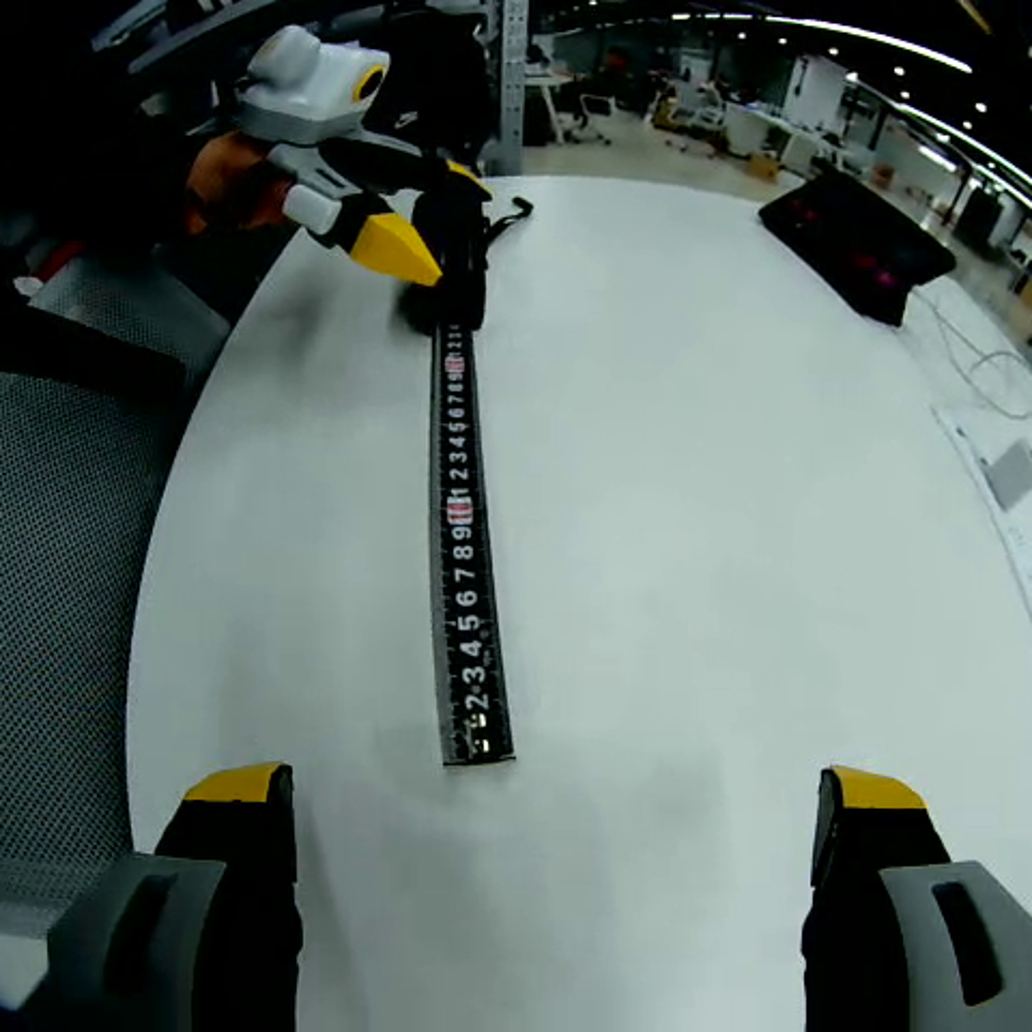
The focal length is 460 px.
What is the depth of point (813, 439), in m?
0.234
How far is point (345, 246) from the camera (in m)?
0.163
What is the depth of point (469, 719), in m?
0.148
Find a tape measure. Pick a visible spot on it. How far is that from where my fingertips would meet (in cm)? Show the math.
Where the fingertips would meet: pixel (568, 756), depth ≈ 12.5 cm
Tape measure: pixel (476, 725), depth ≈ 14.7 cm
Forward = object depth − fingertip depth = 14.7 − 12.5 = 2.2 cm
Right of the fingertips ≈ -3.1 cm
Down from the fingertips ≈ -0.1 cm
Straight-line distance = √(forward² + right² + down²) = √(2.2² + (-3.1)² + (-0.1)²) = 3.8 cm
